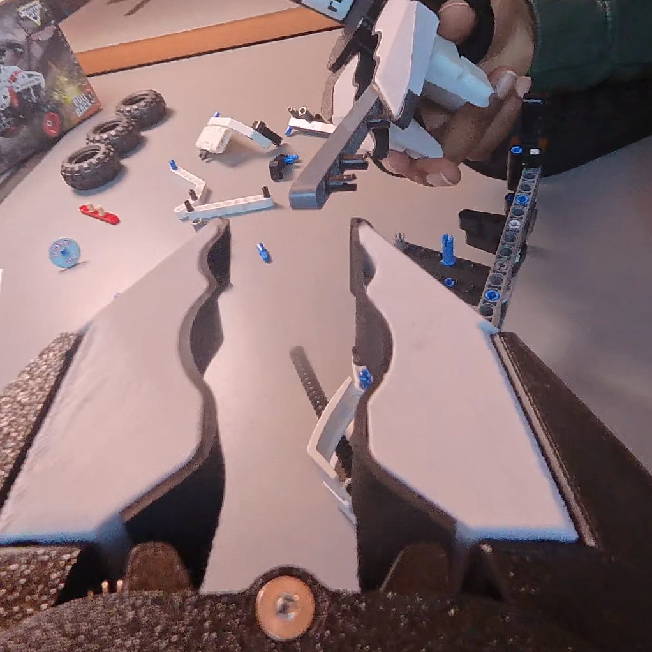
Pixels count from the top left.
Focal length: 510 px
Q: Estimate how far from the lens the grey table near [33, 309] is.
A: approximately 14.5in
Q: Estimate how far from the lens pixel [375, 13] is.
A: approximately 10.1in
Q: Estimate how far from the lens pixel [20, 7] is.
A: approximately 19.7in
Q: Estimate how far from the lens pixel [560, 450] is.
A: approximately 3.0in
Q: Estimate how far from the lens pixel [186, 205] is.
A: approximately 15.5in
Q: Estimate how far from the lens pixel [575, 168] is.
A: approximately 13.7in
